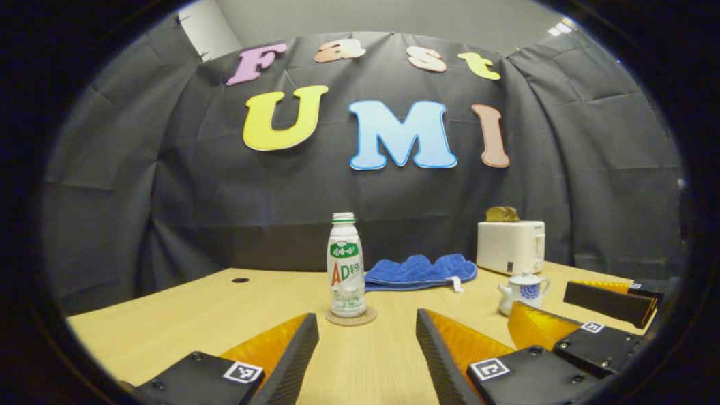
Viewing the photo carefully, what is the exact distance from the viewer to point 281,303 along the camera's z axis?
0.41m

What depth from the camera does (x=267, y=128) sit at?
0.77 meters

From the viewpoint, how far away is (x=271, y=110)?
0.78m

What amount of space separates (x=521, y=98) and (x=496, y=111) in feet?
0.83

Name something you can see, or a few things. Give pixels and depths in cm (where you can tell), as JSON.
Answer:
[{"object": "white water bottle", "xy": [346, 266]}, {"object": "round coaster", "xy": [351, 321], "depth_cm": 31.8}]

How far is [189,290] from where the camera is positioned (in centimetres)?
42.4

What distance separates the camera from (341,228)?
0.35 meters

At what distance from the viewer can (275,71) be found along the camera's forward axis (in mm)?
817

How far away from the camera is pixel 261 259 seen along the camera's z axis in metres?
0.73

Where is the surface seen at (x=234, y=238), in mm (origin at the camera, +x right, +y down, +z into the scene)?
(-491, 150, 737)

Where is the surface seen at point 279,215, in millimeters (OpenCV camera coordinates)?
(-284, 47, 736)

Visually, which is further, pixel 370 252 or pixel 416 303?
pixel 370 252

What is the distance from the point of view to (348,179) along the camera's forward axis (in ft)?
2.42

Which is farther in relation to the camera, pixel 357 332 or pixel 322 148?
pixel 322 148

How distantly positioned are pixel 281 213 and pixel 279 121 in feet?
1.38

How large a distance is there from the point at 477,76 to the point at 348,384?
1.25 m

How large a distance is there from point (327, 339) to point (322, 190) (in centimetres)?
55.4

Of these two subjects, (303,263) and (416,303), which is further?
(303,263)
